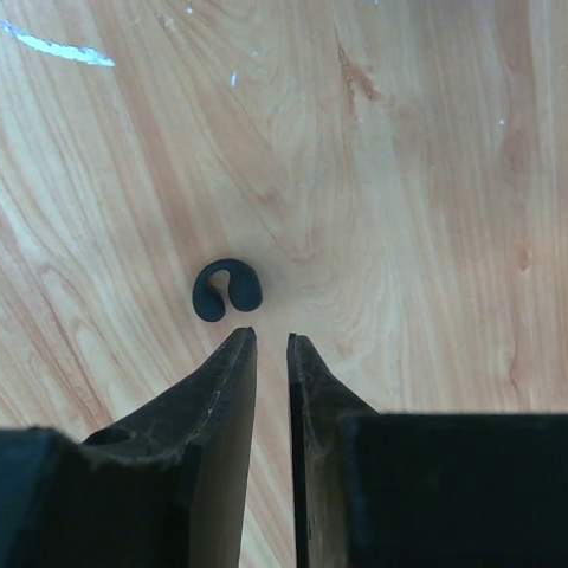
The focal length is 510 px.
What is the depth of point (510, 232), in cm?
22.0
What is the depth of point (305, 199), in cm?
19.5
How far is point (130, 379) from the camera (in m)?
0.21
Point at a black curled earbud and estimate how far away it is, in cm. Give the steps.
Location: (245, 284)
Edge pixels: (193, 297), (258, 278)
Span in pixels = √((258 − 193)² + (297 − 278)²) = 68 px
Actual span ≈ 2.5 cm
Depth = focal length × actual span / span in pixels = 510 × 2.5 / 68 = 18.8 cm
